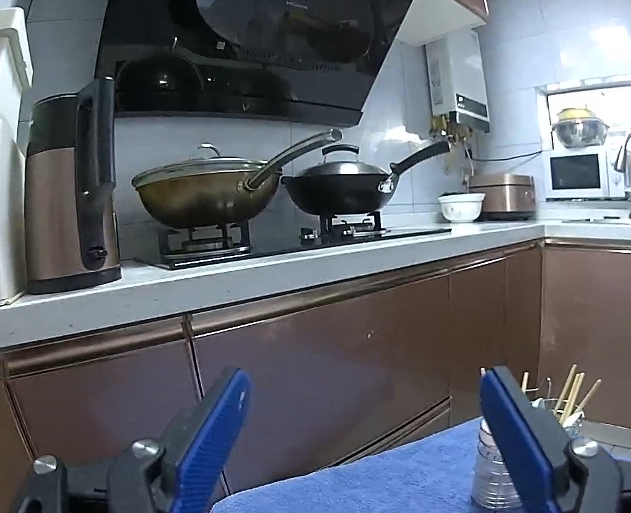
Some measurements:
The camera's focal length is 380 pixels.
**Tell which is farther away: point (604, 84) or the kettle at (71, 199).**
Point (604, 84).

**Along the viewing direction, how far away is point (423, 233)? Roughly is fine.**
904 millimeters.

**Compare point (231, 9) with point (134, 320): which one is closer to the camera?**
Point (134, 320).

